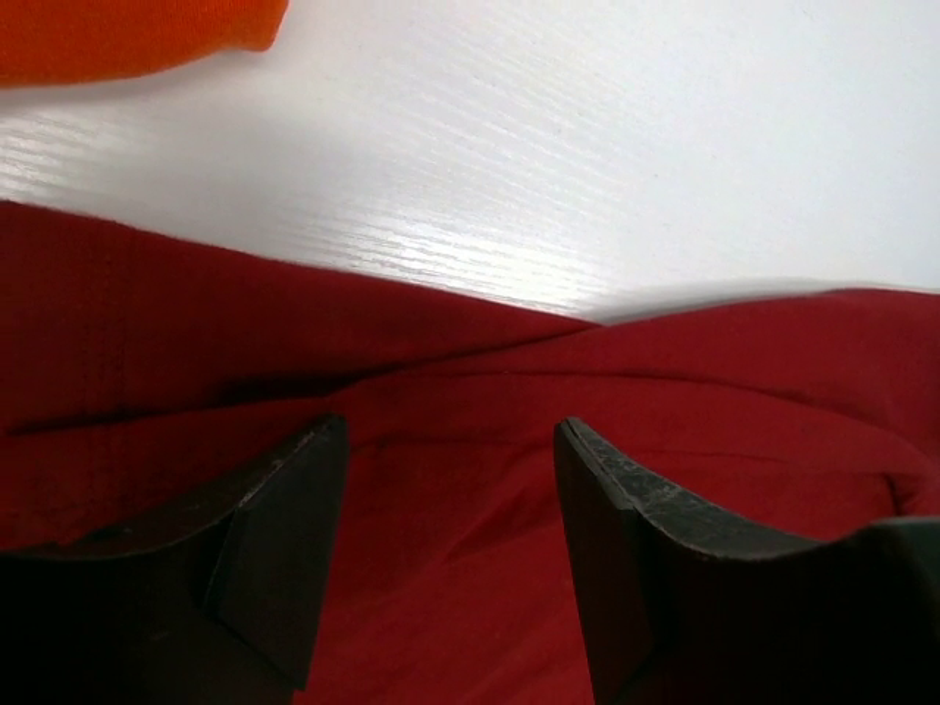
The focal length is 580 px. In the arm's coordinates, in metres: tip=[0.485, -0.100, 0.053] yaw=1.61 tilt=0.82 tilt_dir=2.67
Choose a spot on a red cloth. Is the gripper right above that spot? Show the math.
Red cloth: pixel (154, 351)
Spot straight below the gripper: (413, 399)
Gap right in the image ≈ -0.066 m
Gap up in the image ≈ 0.021 m
Image right, in the arm's axes = (cos(yaw), sin(yaw)) = (cos(1.61), sin(1.61)) = (-0.039, 0.999)
Image up, in the arm's axes = (-sin(yaw), cos(yaw)) = (-0.999, -0.039)
Move = gap right × image right + gap up × image up = -0.066 × (-0.039, 0.999) + 0.021 × (-0.999, -0.039) = (-0.018, -0.067) m
Target = tip + move = (0.485, -0.100) + (-0.018, -0.067) = (0.467, -0.167) m
Distance to move = √((-0.018)² + (-0.067)²) = 0.069 m
Lined up (within 0.02 m)? 0.069 ≥ 0.02, so no
